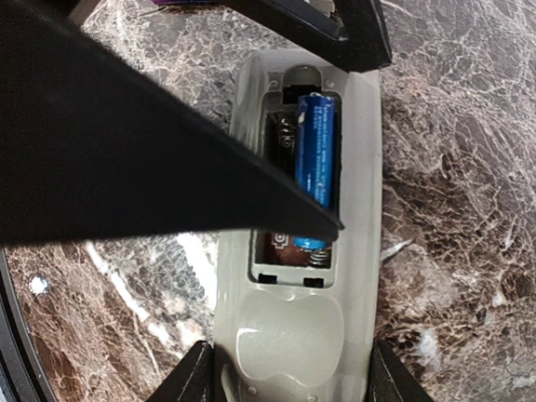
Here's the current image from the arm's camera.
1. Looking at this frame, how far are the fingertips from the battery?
7.5 cm.
